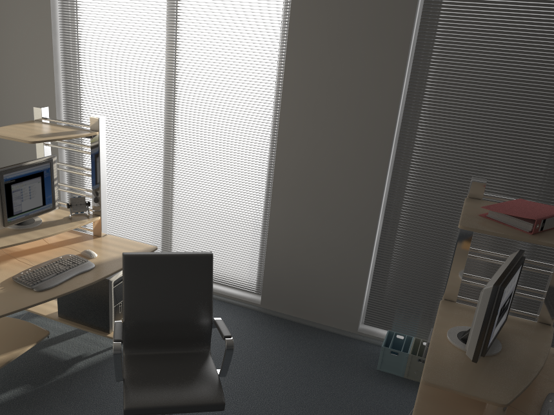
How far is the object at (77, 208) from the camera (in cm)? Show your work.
Edge pixels: (66, 204), (90, 204)
Actual span ≈ 16.3 cm
Apparent span = 90 − 66 = 24 px
Focal length ≈ 570 px
Depth = focal length × actual span / apparent span = 570 × 16.3 / 24 = 387.1 cm
